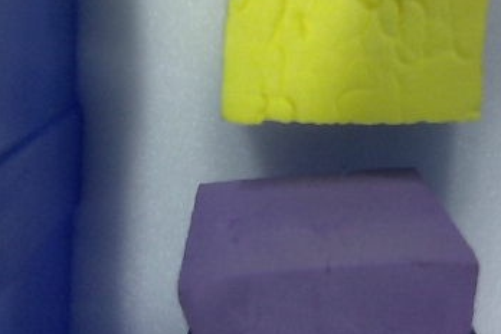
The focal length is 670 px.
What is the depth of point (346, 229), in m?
0.135
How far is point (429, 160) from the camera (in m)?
0.217
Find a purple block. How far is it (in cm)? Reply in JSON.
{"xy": [328, 287], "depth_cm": 12.4}
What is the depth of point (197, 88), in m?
0.211
